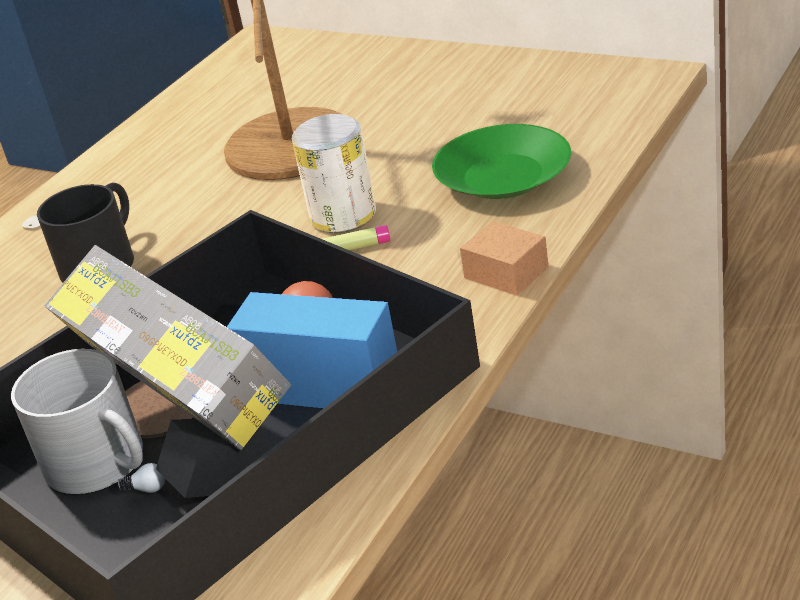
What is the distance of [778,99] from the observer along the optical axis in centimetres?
286.4

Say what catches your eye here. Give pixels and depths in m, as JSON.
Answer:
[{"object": "can", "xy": [334, 173], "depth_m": 1.388}, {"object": "box", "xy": [317, 341], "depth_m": 1.142}]

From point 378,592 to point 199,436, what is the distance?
86.4 centimetres

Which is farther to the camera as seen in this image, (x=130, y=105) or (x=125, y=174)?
(x=130, y=105)

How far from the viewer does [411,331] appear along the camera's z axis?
4.109 ft

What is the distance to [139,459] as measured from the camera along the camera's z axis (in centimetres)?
110.9

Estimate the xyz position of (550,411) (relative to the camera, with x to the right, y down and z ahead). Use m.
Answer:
(0.240, 0.178, 2.114)

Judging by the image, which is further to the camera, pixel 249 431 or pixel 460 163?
pixel 460 163

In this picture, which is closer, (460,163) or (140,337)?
(140,337)

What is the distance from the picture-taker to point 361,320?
114.7 centimetres

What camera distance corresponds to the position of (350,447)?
1.110 metres

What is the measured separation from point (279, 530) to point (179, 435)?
11.4 cm

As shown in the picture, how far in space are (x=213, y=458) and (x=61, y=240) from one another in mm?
413

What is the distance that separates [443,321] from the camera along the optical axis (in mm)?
1149

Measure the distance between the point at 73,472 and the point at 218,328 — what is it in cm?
19.0

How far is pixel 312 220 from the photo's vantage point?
1.442 m

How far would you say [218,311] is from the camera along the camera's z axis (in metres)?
1.342

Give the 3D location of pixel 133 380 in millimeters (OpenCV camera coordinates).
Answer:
(-255, 77, 1269)
